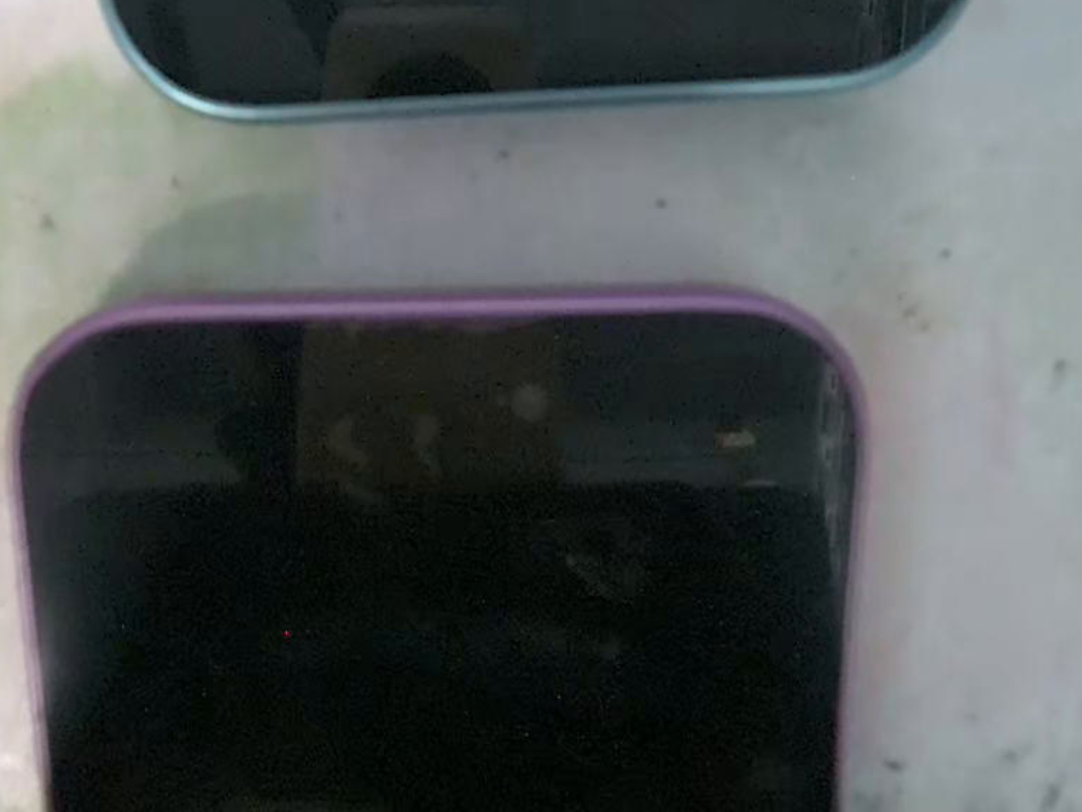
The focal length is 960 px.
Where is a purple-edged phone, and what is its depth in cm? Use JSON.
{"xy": [441, 552], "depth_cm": 8.2}
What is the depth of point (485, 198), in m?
0.088
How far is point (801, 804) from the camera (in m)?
0.086
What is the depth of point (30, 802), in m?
0.096
